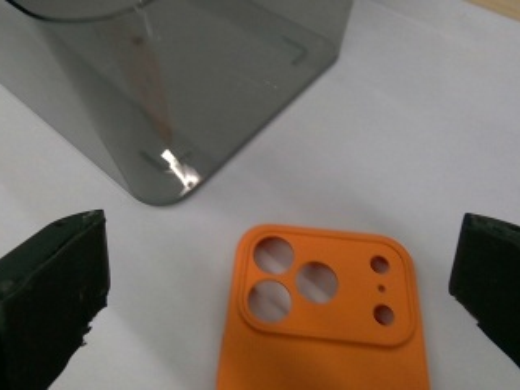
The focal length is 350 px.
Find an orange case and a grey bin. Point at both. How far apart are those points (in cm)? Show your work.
Orange case: at (329, 350), depth ~ 12.9 cm
Grey bin: at (158, 78), depth ~ 11.4 cm
Offset across the image ~ 11.1 cm
Depth offset = 12.9 - 11.4 = 1.5 cm
Total distance = sqrt(offset across the image**2 + depth offset**2) = sqrt(11.1**2 + 1.5**2) = 11.2 cm
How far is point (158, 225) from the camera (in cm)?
16.9
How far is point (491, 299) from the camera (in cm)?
7.8
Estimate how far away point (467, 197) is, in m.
0.174
